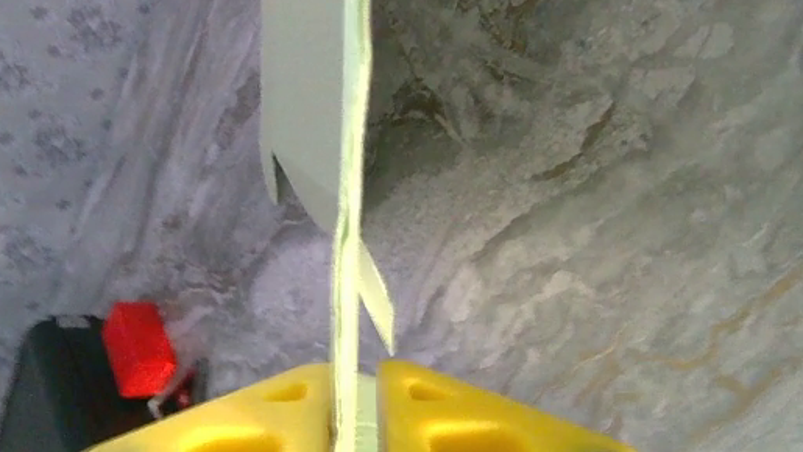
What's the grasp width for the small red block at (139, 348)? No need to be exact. 4 centimetres
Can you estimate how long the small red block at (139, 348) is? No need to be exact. 7 centimetres
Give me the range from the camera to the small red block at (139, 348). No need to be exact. 40 centimetres
